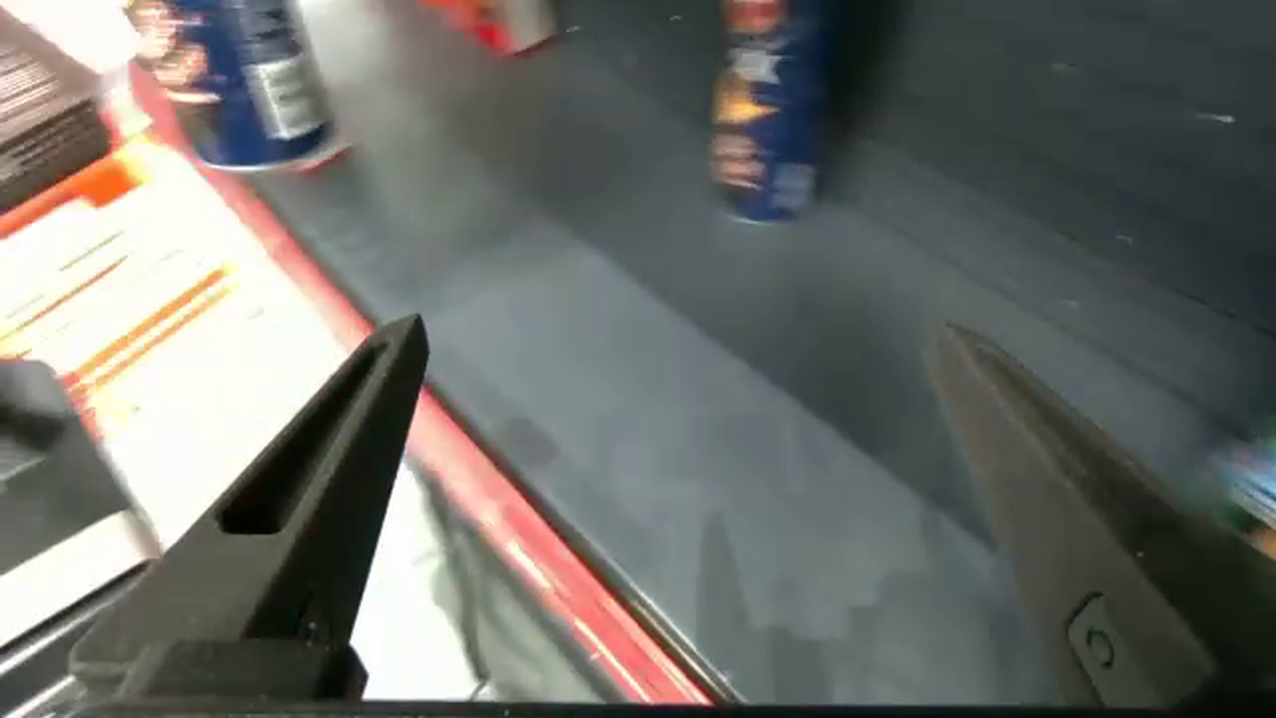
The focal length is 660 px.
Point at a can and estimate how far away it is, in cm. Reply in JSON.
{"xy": [224, 52], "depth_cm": 42.1}
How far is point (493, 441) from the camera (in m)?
0.38
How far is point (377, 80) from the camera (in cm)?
56.2
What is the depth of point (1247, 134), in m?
0.28
